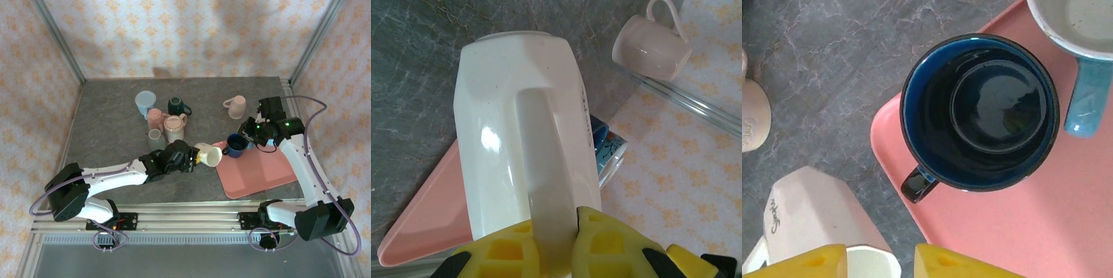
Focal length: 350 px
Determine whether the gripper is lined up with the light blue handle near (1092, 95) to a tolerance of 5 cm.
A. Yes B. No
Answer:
B.
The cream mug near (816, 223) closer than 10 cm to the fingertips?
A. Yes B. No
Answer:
B.
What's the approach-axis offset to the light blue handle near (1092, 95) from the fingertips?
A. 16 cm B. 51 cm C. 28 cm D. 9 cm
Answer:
D.
